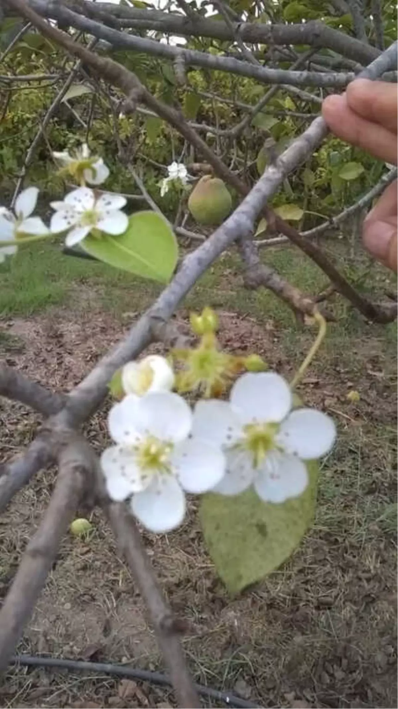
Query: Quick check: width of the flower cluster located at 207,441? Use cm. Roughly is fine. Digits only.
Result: 6
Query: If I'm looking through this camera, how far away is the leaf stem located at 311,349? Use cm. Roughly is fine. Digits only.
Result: 38
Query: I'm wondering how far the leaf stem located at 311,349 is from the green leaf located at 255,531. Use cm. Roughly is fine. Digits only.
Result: 5
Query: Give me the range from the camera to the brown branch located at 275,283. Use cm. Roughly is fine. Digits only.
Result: 42
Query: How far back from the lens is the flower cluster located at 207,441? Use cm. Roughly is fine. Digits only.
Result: 34
